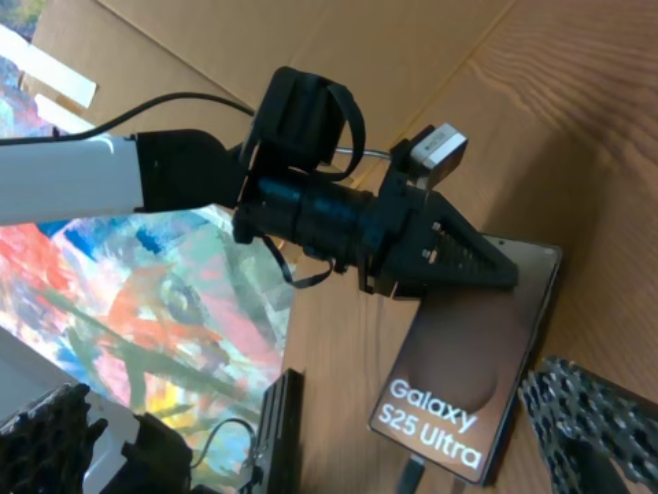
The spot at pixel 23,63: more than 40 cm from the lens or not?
Yes.
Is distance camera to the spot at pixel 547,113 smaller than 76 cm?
Yes.
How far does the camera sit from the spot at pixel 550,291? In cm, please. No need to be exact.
Approx. 30 cm.
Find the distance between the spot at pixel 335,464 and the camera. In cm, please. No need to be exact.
Approx. 40 cm.
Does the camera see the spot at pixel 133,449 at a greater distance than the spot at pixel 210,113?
No.
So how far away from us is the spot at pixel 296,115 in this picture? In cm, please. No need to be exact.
Approx. 32 cm.
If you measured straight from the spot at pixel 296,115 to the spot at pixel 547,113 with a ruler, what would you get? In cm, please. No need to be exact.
Approx. 25 cm.
